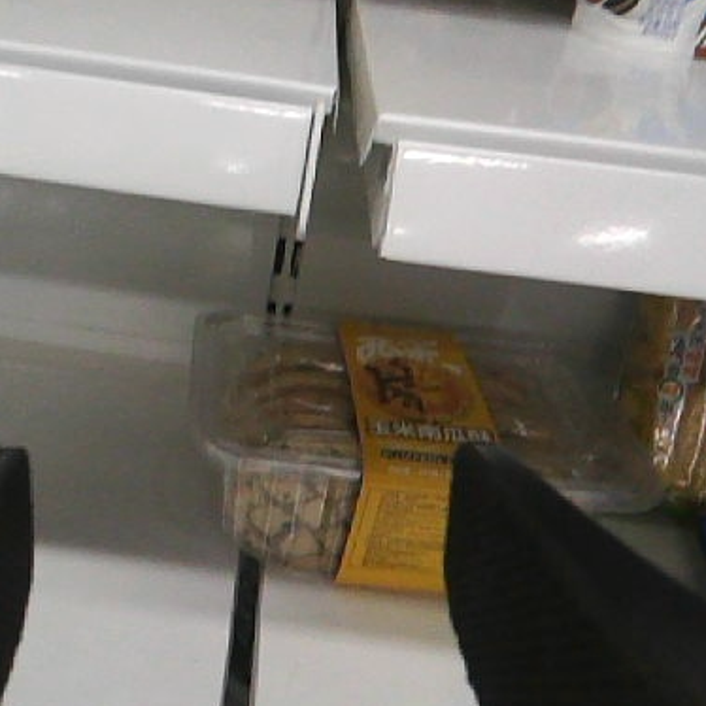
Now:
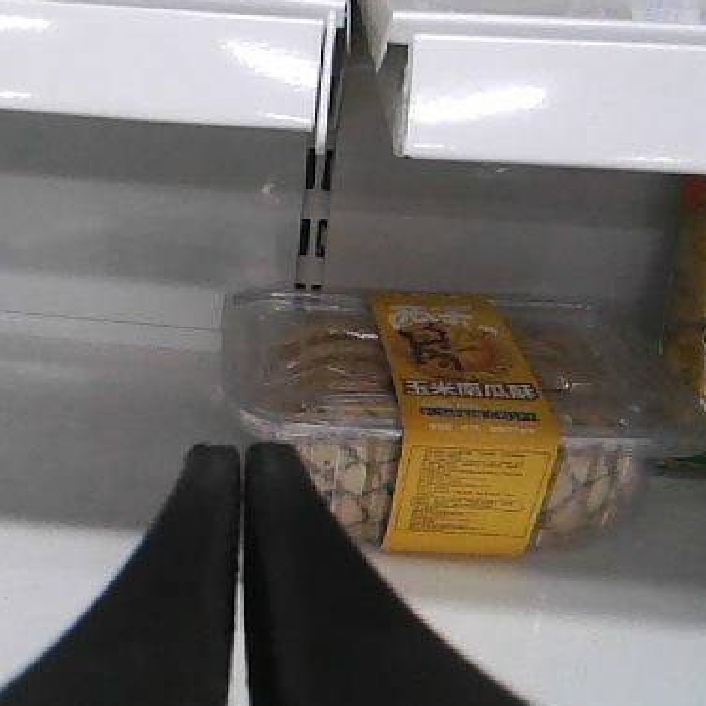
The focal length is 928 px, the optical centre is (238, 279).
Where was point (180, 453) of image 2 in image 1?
[142, 468]
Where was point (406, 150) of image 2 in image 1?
[383, 250]
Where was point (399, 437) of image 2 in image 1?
[358, 477]
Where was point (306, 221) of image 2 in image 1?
[282, 242]
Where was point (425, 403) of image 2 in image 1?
[386, 444]
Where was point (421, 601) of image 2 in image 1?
[370, 633]
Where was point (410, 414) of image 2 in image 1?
[371, 455]
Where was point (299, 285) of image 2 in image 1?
[270, 306]
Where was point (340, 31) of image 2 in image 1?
[328, 117]
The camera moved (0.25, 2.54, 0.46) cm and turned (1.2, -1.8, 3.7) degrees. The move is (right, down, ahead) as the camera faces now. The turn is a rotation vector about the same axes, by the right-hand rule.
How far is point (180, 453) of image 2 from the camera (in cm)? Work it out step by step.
In image 1: (142, 468)
Lens distortion: small
Without the rotation = (142, 468) rotated by (-1.2, 1.8, -3.7) degrees = (184, 493)
Disparity in y = 493 - 453 = 40 px
Pixels from centre = 493 - 279 = 214 px
Depth = (focal length * move down - pixels from centre * move ahead) / disparity = (928 * 2.54 - 214 * 0.46) / 40 = (2357.12 - 98.44) / 40 = 2258.68 / 40 = 56.5 cm
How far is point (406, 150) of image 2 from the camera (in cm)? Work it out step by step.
In image 1: (383, 250)
Lens distortion: small
Without the rotation = (383, 250) rotated by (-1.2, 1.8, -3.7) degrees = (411, 259)
Disparity in y = 259 - 150 = 109 px
Pixels from centre = 259 - 279 = -20 px
Depth = (focal length * move down - pixels from centre * move ahead) / disparity = (928 * 2.54 - (-20) * 0.46) / 109 = (2357.12 - (-9.2)) / 109 = 2366.32 / 109 = 21.7 cm
